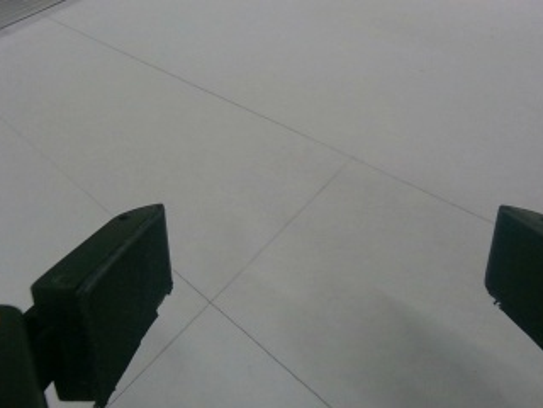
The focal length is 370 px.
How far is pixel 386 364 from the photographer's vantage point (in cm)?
11.5

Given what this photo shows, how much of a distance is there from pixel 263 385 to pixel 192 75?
0.645 feet

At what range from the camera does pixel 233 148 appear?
192 millimetres

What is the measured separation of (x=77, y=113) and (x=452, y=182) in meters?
0.220

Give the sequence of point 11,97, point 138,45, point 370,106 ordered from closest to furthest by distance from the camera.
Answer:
1. point 370,106
2. point 11,97
3. point 138,45

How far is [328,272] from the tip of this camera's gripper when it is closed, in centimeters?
3.4

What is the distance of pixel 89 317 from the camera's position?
0.206 feet

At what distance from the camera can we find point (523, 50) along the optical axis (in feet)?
0.693

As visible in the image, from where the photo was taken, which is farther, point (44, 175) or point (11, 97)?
point (11, 97)

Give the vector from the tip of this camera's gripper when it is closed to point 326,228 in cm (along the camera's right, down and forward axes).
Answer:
(0.8, 0.4, 4.0)

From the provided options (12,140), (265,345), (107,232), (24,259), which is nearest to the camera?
(107,232)

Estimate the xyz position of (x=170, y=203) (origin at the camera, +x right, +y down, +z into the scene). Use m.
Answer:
(-0.047, 0.000, 0.175)

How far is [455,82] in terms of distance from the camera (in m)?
0.201

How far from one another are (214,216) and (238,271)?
31mm

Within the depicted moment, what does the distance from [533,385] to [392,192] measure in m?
0.084

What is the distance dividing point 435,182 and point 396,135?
0.035m

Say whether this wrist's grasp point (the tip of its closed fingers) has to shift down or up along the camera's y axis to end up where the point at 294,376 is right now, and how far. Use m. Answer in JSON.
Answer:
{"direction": "down", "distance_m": 0.049}

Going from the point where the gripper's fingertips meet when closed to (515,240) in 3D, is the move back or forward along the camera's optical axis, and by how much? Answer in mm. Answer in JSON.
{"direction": "back", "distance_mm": 31}

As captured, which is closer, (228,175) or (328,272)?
(328,272)

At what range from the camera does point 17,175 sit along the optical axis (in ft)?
0.674

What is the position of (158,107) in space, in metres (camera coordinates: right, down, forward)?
(-0.068, -0.058, 0.227)

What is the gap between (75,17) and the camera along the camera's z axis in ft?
1.091

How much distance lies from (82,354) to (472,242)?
0.132 meters

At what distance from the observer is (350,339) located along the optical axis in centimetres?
12.2

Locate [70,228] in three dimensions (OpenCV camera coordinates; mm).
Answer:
(-92, 11, 175)

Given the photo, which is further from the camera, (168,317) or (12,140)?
(12,140)

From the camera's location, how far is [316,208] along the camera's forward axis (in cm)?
16.0
